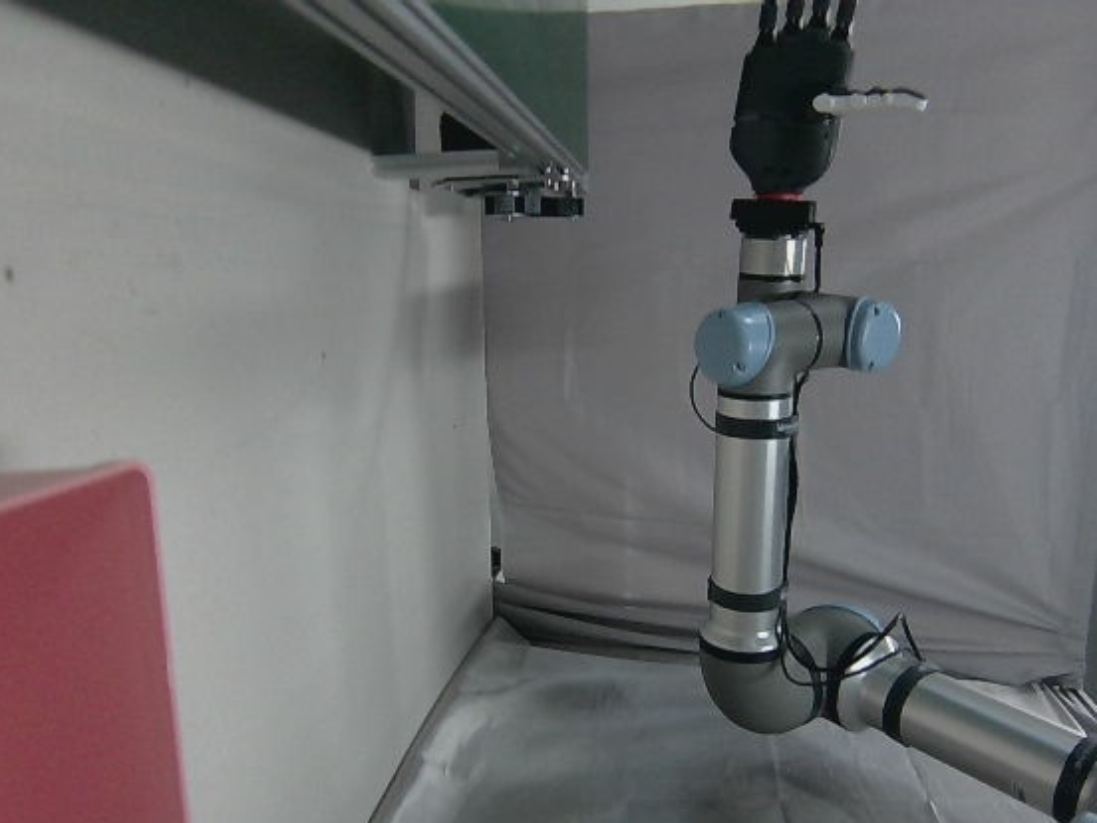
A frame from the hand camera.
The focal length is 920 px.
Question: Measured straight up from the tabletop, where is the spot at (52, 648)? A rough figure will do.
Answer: 2 inches.

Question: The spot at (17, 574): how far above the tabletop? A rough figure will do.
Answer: 2 inches.

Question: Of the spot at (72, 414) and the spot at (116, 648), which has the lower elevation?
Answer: The spot at (72, 414).

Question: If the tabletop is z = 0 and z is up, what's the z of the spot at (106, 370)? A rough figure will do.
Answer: 0 inches.

